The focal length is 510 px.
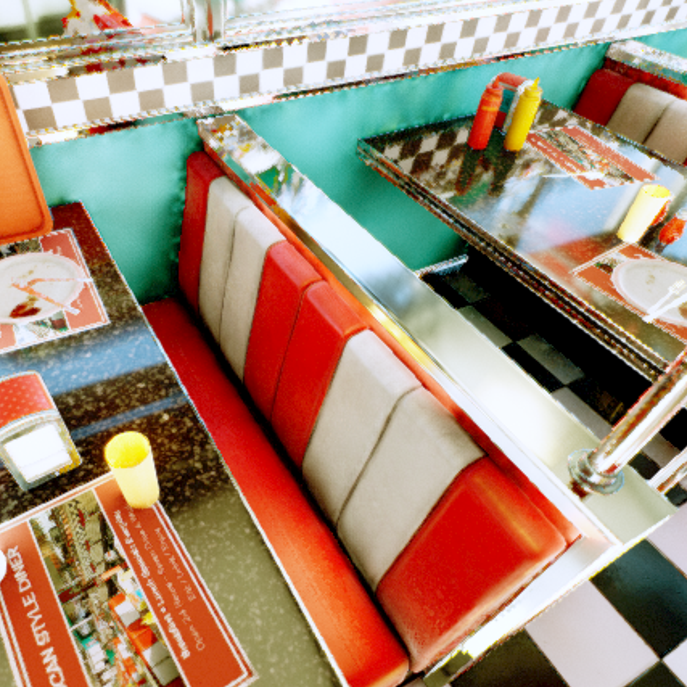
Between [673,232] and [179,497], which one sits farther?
[673,232]

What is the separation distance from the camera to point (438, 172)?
2.02 m

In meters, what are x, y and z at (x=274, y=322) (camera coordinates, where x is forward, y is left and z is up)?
(1.45, 0.20, 0.05)

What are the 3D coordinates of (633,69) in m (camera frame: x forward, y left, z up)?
(2.64, -1.26, 1.19)

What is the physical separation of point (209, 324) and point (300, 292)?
66 centimetres

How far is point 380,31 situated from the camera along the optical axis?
192 cm

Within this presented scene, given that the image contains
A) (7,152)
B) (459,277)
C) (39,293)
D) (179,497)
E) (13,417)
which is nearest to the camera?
(13,417)

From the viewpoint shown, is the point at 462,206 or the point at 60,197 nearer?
the point at 60,197

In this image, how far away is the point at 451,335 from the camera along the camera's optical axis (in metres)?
1.10

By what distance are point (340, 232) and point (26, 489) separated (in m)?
0.92

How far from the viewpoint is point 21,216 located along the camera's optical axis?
4.76 feet

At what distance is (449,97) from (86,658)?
2337mm

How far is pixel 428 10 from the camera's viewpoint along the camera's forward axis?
2.03m

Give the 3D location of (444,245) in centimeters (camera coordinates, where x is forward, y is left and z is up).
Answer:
(296, -52, 51)

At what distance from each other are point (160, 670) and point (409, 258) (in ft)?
7.92

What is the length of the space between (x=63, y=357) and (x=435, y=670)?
1357 millimetres

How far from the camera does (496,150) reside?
220 cm

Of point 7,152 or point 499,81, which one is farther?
point 499,81

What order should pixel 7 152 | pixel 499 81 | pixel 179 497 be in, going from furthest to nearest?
pixel 499 81 > pixel 7 152 > pixel 179 497

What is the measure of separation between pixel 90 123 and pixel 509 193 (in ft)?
4.57

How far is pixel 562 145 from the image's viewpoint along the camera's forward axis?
2.28 m

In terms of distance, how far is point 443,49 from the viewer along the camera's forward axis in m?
2.14

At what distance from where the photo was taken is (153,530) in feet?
2.90
